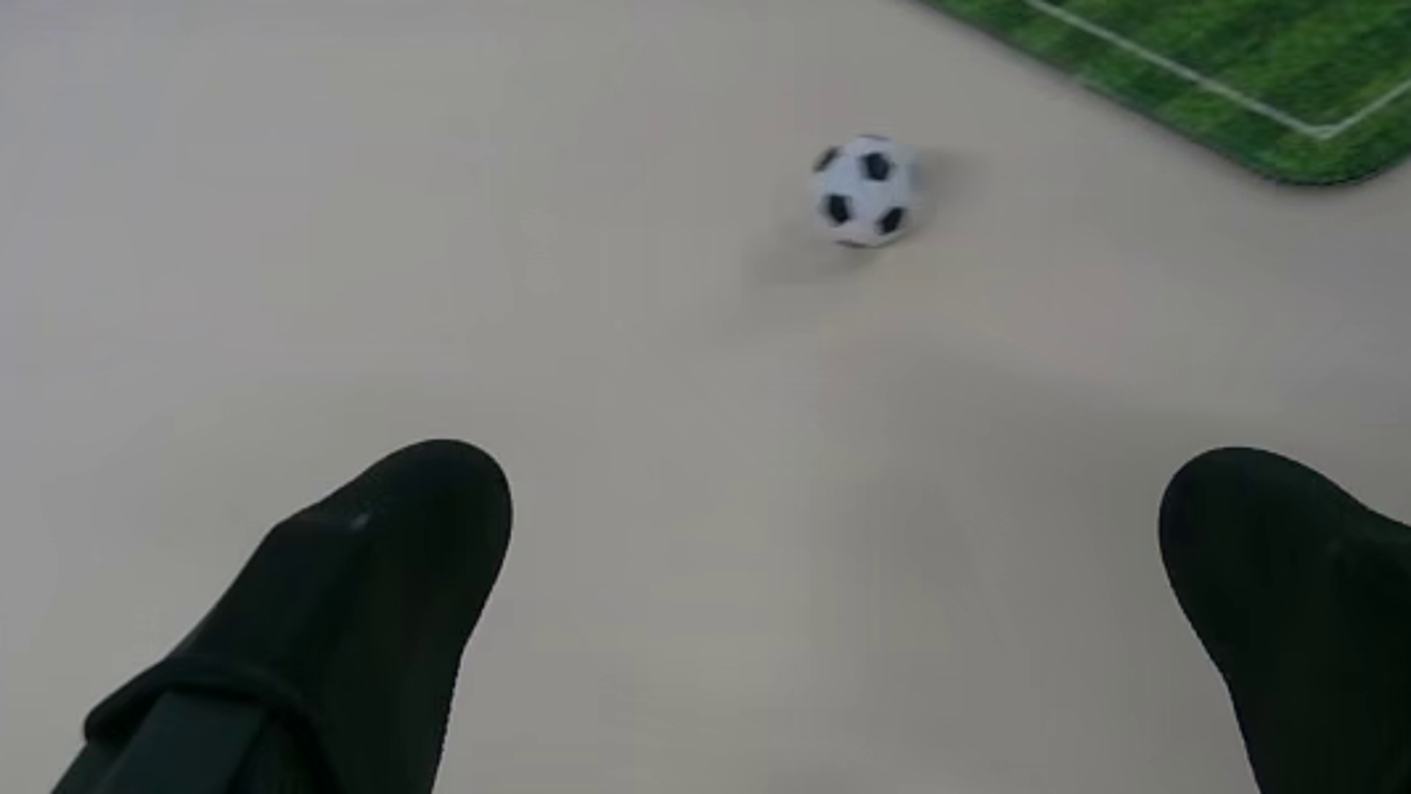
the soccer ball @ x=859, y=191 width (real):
2.1 cm
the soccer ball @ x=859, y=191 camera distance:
22.3 cm
